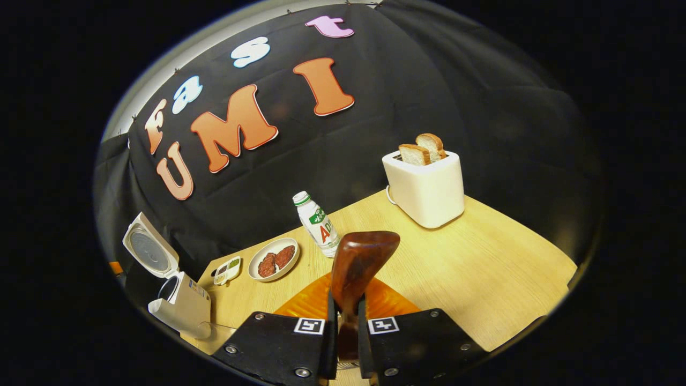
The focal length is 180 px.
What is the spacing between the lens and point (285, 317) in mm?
65

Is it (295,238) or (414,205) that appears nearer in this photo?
(414,205)

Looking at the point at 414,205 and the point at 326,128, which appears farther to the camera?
the point at 326,128

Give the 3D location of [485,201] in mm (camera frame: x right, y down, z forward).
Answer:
(702, 31, 638)

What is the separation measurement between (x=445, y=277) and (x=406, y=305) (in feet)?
0.698

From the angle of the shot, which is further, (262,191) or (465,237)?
(262,191)

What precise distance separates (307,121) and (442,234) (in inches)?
23.70

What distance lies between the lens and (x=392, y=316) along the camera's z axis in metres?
0.074

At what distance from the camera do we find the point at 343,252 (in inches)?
3.12

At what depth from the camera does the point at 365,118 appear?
0.601m

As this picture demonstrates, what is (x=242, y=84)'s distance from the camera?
0.462 metres

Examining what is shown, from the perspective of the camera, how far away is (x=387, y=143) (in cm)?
65.2

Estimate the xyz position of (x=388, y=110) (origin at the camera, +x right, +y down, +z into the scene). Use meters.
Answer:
(0.179, -0.391, 0.594)

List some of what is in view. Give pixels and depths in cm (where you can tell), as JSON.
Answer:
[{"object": "cooker", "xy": [179, 303]}, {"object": "toaster", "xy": [426, 187], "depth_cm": 28.9}]

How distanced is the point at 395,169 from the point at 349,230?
0.249m

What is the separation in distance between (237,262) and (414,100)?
1058 mm

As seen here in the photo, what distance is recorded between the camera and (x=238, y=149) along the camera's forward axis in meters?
0.577

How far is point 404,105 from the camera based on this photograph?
1.921 feet
